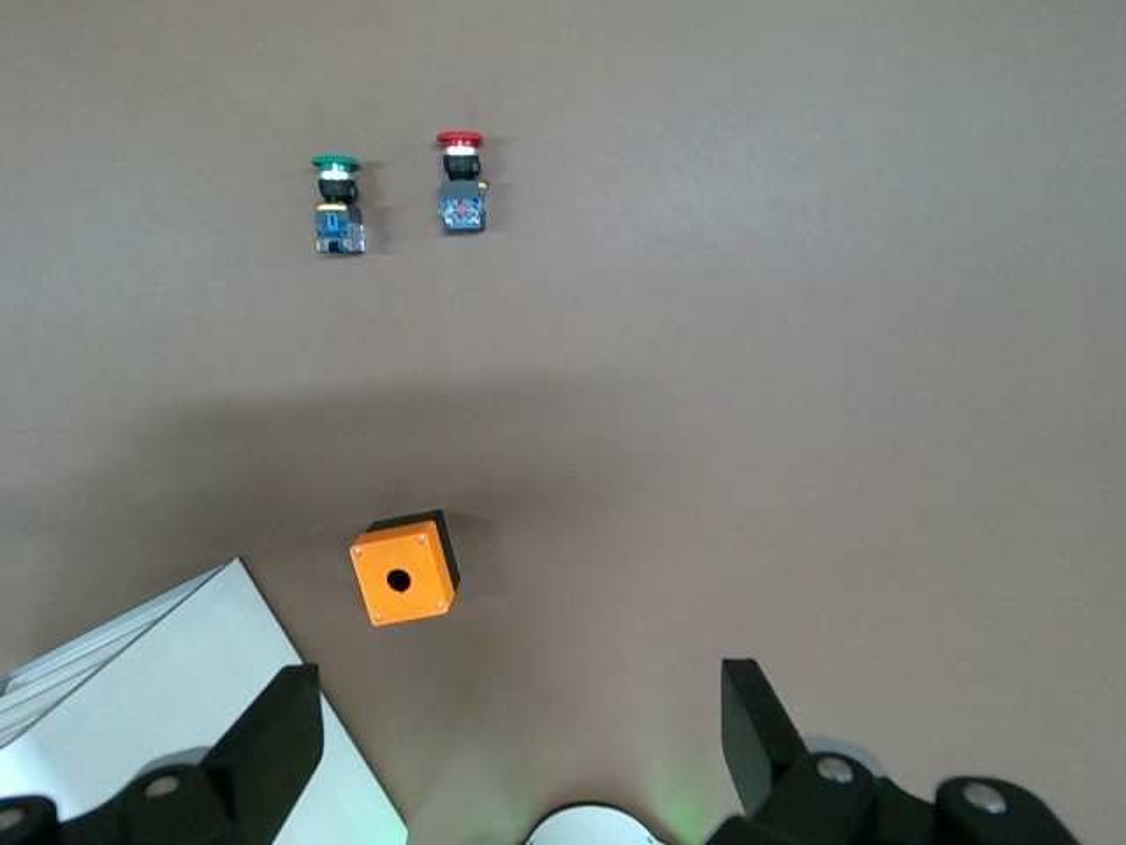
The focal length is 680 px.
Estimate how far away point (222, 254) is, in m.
0.608
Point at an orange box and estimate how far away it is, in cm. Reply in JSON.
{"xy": [405, 562], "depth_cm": 59.7}
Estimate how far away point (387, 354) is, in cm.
62.2
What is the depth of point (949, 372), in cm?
60.3
